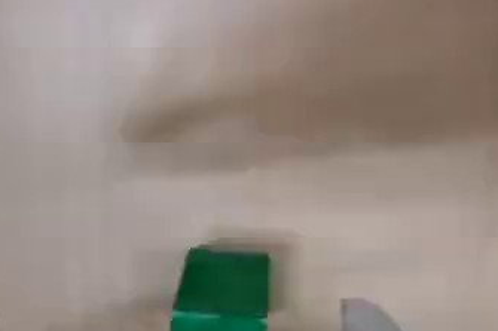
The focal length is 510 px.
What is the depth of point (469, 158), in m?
0.12
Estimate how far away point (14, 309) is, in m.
0.15
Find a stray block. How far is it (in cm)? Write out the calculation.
Pixel: (220, 309)
Opposite edges: (173, 313), (267, 320)
Size in pixels = sqrt((267 - 173)^2 + (320 - 313)^2) = 94 px
Physical size: about 2.0 cm
Distance = focal length * physical size / size in pixels = 510 * 2.0 / 94 = 10.9 cm
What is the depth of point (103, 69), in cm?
11.7
